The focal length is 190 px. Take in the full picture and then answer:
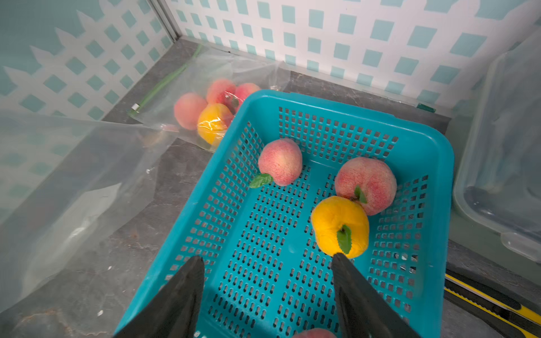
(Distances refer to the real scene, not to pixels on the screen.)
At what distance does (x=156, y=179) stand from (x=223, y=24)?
0.41 m

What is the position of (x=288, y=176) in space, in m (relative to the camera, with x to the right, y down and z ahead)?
(0.033, 0.018, 0.288)

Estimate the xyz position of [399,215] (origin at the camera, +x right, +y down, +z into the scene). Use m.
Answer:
(0.171, 0.061, 0.242)

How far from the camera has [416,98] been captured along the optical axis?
0.40 m

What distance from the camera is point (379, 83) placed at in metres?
0.41

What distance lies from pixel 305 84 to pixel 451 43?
0.24 metres

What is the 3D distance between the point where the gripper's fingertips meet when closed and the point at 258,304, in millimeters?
220

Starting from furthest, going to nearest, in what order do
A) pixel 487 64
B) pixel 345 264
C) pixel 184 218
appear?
pixel 487 64 > pixel 184 218 > pixel 345 264

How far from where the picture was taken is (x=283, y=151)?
284mm

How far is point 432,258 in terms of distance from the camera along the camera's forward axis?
0.565 feet

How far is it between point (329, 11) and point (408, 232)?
1.211 feet

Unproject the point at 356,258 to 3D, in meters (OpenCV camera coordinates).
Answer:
(0.129, 0.127, 0.271)

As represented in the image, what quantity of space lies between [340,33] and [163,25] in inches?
21.39

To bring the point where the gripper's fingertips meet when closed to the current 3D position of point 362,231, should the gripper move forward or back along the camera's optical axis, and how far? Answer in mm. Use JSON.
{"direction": "forward", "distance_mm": 137}

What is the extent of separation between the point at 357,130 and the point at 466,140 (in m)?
0.11

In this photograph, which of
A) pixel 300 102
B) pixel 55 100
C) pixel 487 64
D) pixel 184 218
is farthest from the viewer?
pixel 55 100

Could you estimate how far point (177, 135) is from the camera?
1.397 feet

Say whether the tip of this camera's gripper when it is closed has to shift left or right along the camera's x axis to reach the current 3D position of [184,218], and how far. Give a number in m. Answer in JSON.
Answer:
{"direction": "left", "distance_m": 0.100}

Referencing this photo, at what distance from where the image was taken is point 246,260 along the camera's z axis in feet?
0.96

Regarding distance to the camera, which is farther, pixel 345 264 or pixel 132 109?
pixel 132 109

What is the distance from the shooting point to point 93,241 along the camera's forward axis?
35.3 cm

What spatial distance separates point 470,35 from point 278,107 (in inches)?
12.01

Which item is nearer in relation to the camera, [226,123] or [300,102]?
[300,102]

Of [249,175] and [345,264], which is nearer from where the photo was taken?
[345,264]

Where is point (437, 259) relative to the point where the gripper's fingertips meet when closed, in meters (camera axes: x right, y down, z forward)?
(0.153, 0.030, 0.075)

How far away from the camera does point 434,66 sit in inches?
13.28

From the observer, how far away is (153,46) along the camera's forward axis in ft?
1.97
